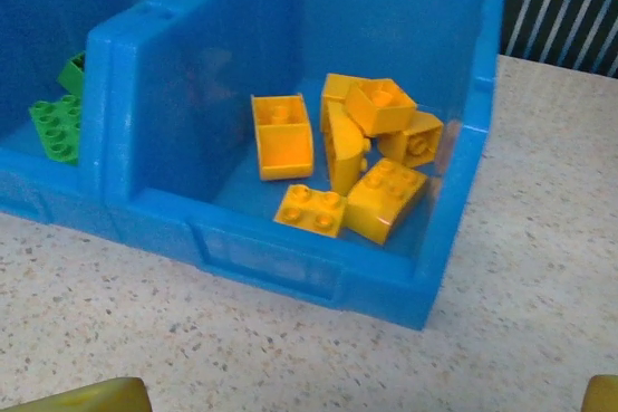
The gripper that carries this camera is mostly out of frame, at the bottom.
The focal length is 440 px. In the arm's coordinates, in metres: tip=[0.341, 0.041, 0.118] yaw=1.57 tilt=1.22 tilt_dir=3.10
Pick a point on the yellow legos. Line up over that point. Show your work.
Yellow legos: pixel (347, 165)
Spot straight below the gripper: below the image
Offset right in the image ≈ 0.000 m
Offset up in the image ≈ 0.175 m
Image right, in the arm's axes = (cos(yaw), sin(yaw)) = (cos(1.57), sin(1.57)) = (0.001, 1.000)
Image up, in the arm's axes = (-sin(yaw), cos(yaw)) = (-1.000, 0.001)
Move = offset right × image right + offset up × image up = 0.000 × (0.001, 1.000) + 0.175 × (-1.000, 0.001) = (-0.175, 0.000) m
Target = tip + move = (0.341, 0.041) + (-0.175, 0.000) = (0.166, 0.041) m
Length of the move = √((-0.175)² + 0.000²) = 0.175 m
Already lined up (within 0.02 m)? 0.175 ≥ 0.02, so no
